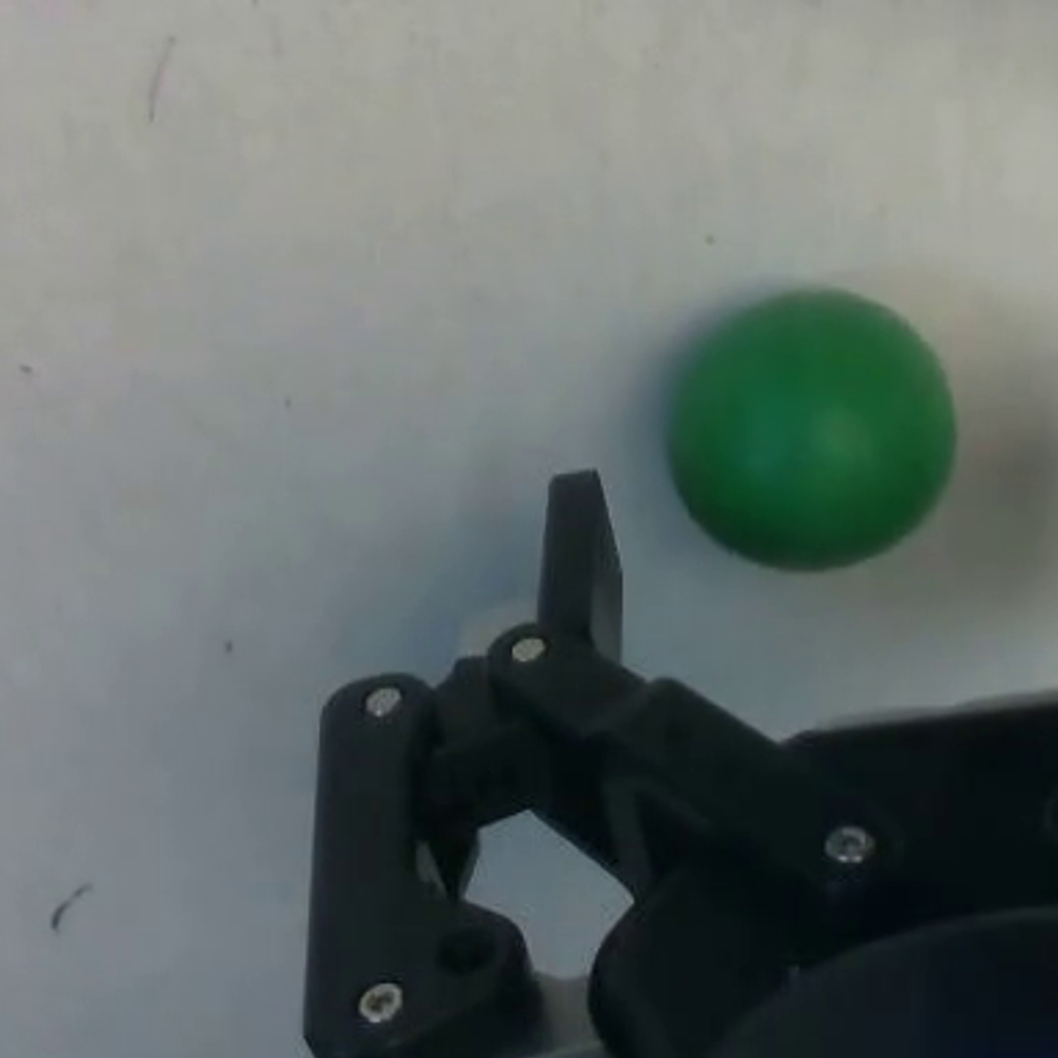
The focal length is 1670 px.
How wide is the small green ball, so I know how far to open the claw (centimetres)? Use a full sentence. The width across the small green ball works out to 4.2 centimetres.
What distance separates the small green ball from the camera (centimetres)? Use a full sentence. In this image, the depth of the small green ball is roughly 23.8 centimetres.
